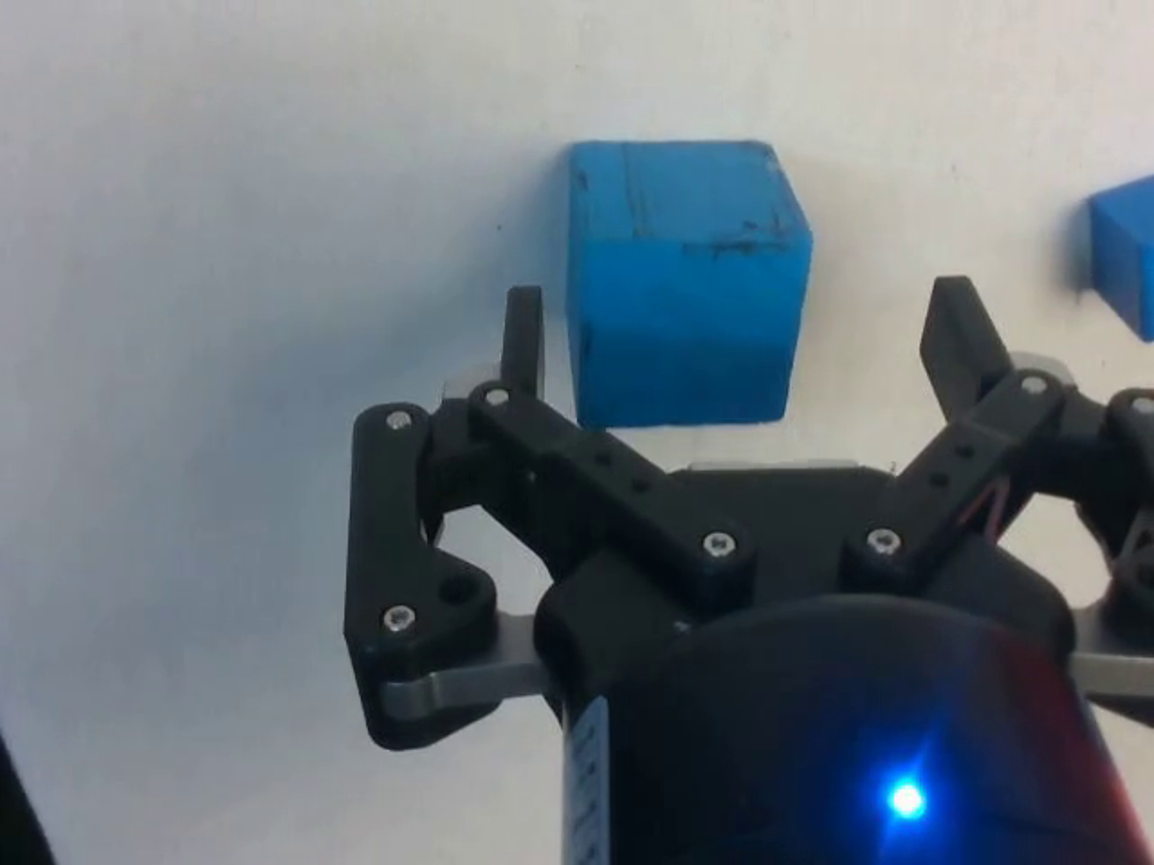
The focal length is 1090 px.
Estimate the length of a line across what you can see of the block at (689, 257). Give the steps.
Real size ≈ 7.2 cm
Edge pixels: (689, 141), (689, 426)
Apparent size = 426 - 141 = 285 px
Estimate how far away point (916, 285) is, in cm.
30.1
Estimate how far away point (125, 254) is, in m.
0.287
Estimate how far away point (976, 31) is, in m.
0.262
